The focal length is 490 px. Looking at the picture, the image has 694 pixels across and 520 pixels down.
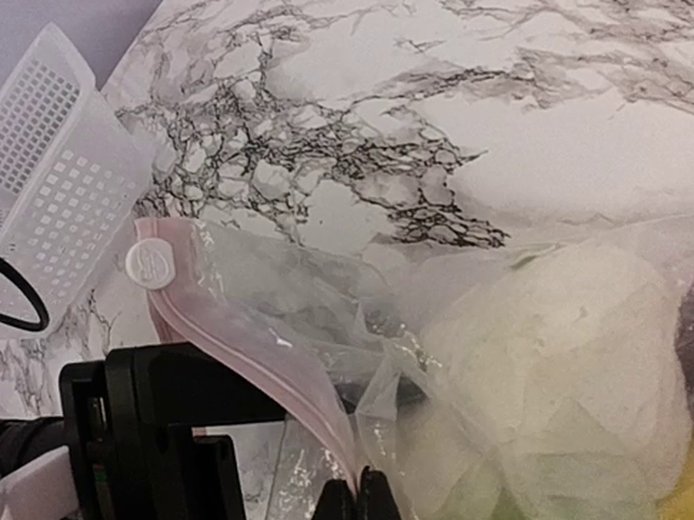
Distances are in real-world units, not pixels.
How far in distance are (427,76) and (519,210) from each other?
10.8 cm

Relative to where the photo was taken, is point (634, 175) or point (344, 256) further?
point (344, 256)

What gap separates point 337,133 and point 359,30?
0.090 metres

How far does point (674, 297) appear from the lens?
0.563 ft

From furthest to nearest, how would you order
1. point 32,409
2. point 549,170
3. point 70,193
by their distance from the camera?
point 32,409 → point 70,193 → point 549,170

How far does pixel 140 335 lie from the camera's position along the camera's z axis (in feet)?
1.085

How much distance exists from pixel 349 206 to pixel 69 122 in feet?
0.638

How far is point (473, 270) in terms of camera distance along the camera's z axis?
0.734ft

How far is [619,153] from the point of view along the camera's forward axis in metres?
0.204

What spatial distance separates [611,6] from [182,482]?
307 millimetres

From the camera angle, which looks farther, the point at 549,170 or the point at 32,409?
the point at 32,409

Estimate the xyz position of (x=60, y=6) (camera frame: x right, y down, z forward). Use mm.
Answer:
(-386, -340, 525)

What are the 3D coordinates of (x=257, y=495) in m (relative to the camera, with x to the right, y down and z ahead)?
(-0.047, 0.124, 0.238)

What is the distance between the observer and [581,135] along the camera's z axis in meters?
0.217

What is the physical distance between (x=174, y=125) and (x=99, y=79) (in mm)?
313

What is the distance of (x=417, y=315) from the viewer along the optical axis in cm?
23.0

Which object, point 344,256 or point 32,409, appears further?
point 32,409

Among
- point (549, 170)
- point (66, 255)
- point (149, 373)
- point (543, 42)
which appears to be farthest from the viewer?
point (66, 255)

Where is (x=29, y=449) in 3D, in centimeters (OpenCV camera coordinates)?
(-10.4, 6.3, 13.1)

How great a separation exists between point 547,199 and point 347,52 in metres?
0.183

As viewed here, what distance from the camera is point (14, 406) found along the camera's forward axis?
16.00 inches

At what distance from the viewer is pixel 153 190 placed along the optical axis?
15.14 inches

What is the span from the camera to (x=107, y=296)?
37.0 centimetres
